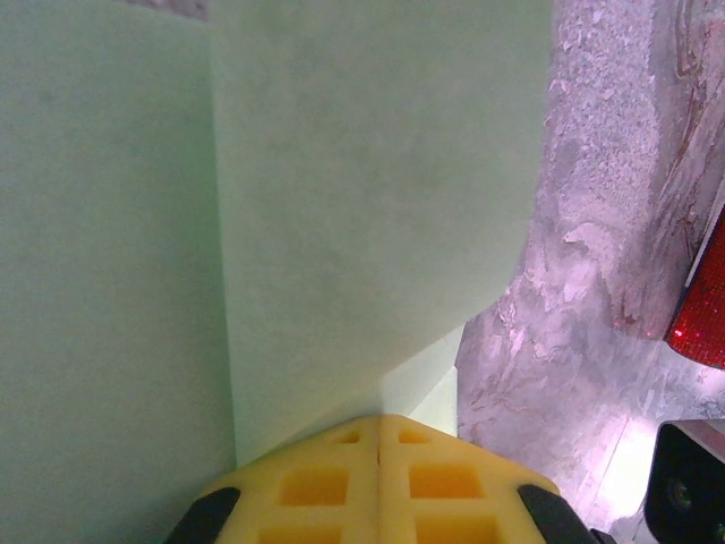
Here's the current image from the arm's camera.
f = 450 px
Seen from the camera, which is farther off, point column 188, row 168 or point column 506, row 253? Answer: point column 506, row 253
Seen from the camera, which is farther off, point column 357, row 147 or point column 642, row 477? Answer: point column 642, row 477
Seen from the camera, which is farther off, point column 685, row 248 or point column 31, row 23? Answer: point column 685, row 248
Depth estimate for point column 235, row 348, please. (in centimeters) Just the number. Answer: 6.3
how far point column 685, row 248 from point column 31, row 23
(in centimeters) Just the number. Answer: 28.5
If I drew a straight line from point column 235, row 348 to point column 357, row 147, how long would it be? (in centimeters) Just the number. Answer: 3.4
